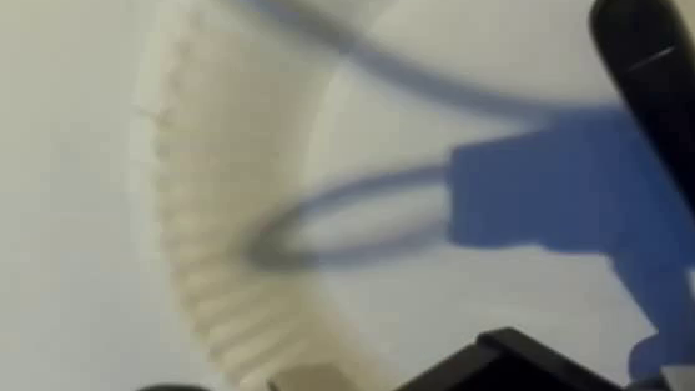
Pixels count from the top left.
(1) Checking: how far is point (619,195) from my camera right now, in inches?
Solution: Around 9.4 in.
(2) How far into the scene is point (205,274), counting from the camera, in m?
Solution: Around 0.254 m.
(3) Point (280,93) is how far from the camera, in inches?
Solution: Around 9.3 in.
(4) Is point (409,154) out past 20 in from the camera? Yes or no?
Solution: No.
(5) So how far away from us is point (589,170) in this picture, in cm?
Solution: Around 23.6 cm.
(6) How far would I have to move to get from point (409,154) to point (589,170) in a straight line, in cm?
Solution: Around 4.6 cm.
